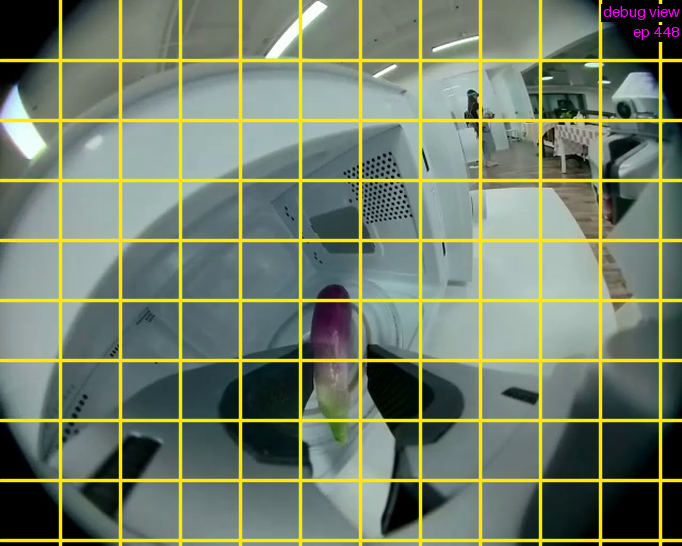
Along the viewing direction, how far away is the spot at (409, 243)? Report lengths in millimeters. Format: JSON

{"value_mm": 175}

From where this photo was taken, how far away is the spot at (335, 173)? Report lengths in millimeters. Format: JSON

{"value_mm": 167}

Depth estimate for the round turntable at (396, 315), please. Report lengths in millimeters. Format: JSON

{"value_mm": 187}

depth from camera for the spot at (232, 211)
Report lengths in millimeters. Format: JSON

{"value_mm": 214}

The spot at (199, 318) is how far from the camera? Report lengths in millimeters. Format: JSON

{"value_mm": 210}

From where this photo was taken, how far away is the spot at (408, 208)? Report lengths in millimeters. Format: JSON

{"value_mm": 147}

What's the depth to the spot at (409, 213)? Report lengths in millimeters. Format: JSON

{"value_mm": 150}

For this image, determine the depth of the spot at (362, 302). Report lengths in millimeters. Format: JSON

{"value_mm": 225}

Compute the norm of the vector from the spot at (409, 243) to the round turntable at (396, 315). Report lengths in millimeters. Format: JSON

{"value_mm": 87}

